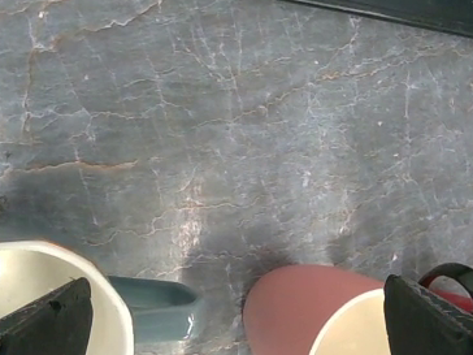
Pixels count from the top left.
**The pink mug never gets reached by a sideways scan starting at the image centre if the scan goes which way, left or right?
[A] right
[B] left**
B

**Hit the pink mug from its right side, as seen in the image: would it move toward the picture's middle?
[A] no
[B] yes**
B

